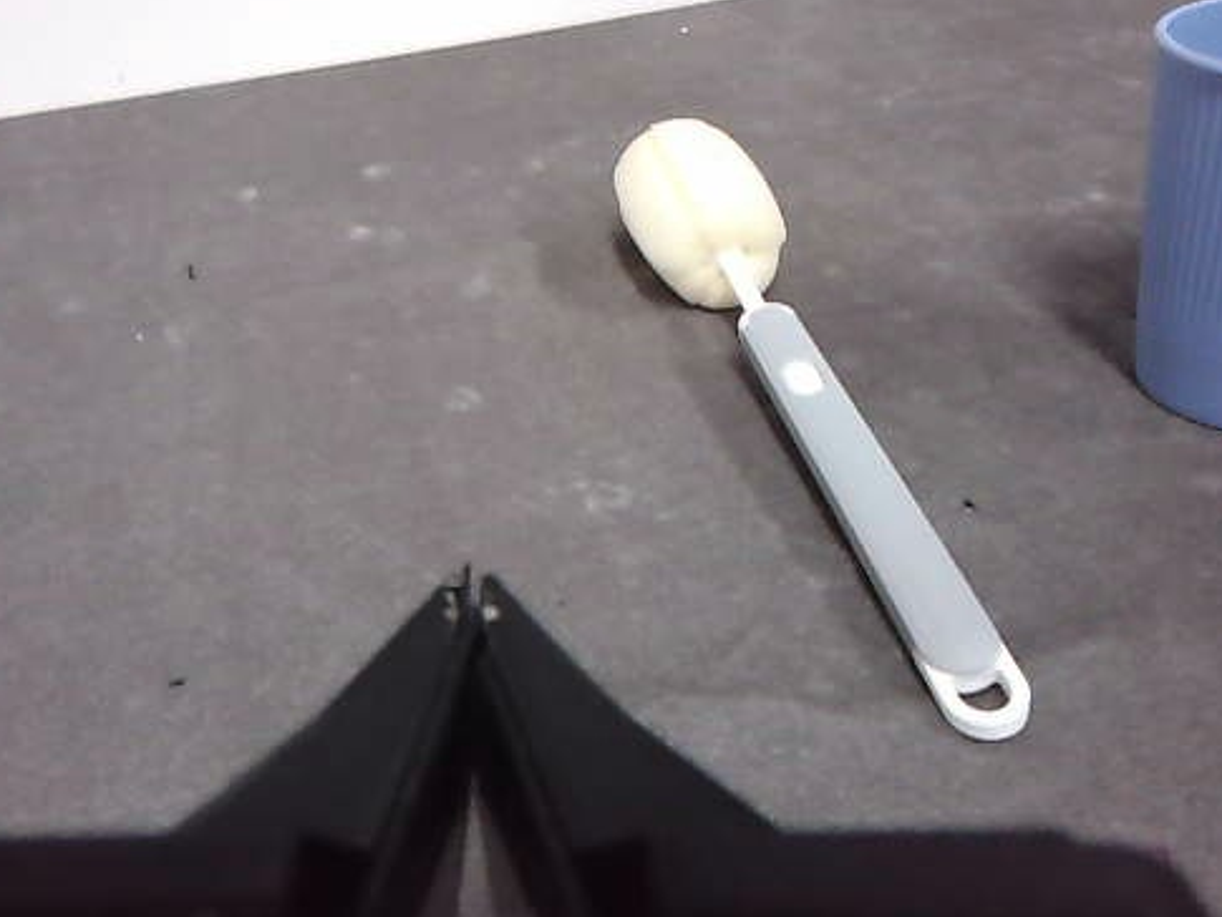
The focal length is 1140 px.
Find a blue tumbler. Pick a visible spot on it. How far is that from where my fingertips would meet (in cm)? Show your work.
Where the fingertips would meet: pixel (469, 615), depth ≈ 13.3 cm
Blue tumbler: pixel (1208, 207), depth ≈ 30.5 cm
Ahead = object depth − fingertip depth = 30.5 − 13.3 = 17.2 cm
Right of the fingertips ≈ 19.6 cm
Down from the fingertips ≈ -7.4 cm
Distance = √(ahead² + right² + down²) = √(17.2² + 19.6² + (-7.4)²) = 27.1 cm
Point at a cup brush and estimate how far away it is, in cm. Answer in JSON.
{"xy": [830, 434], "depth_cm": 32.1}
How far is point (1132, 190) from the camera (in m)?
0.472
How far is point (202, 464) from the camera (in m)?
0.372
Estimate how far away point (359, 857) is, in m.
0.072
